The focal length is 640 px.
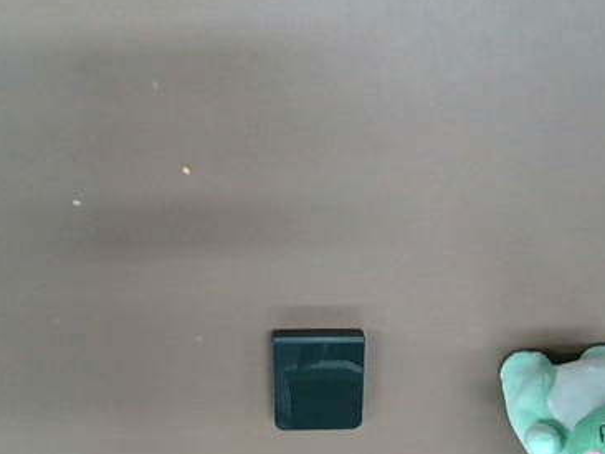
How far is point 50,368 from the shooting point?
503mm

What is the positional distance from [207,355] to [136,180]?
0.147 meters

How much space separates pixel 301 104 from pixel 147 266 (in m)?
0.165

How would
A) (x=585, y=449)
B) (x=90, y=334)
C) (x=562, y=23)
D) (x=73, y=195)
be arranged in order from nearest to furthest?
(x=585, y=449)
(x=562, y=23)
(x=73, y=195)
(x=90, y=334)

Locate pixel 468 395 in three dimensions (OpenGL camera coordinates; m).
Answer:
(0.135, -0.138, -0.513)

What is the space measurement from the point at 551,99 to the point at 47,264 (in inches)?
14.95

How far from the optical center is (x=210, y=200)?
1.512ft

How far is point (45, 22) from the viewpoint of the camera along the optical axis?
1.387 ft

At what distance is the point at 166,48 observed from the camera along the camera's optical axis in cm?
42.8

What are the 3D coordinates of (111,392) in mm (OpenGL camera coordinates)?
(-153, -133, -510)

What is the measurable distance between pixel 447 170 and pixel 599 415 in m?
0.189

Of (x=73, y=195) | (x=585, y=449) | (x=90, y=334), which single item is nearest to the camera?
(x=585, y=449)

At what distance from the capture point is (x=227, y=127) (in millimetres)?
444

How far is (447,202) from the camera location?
18.18 inches

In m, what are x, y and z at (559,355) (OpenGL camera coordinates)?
(0.205, -0.103, -0.502)

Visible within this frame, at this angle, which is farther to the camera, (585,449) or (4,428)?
(4,428)

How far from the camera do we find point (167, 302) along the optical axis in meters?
0.486

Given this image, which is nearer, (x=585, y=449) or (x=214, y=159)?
(x=585, y=449)

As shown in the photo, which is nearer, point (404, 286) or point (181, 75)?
point (181, 75)

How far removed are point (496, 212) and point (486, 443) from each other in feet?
0.670

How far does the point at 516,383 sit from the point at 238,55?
1.023 ft

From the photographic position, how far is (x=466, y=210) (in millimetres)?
464

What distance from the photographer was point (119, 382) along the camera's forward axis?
1.664 ft
